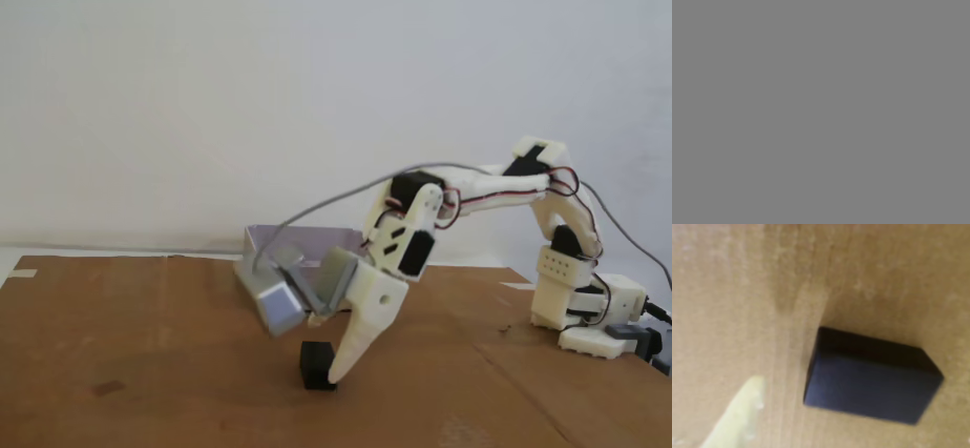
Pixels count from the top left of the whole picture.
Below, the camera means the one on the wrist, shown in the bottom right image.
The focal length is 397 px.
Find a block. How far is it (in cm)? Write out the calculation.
Position in the image: (870, 380)
Endpoints: (810, 364), (935, 393)
Size in pixels = √((935 - 810)² + (393 - 364)²) = 128 px
True size ≈ 3.5 cm
Distance from the camera = focal length × true size / size in pixels = 397 × 3.5 / 128 = 10.9 cm
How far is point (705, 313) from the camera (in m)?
0.111
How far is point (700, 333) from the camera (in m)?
0.116
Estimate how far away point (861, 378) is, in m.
0.104
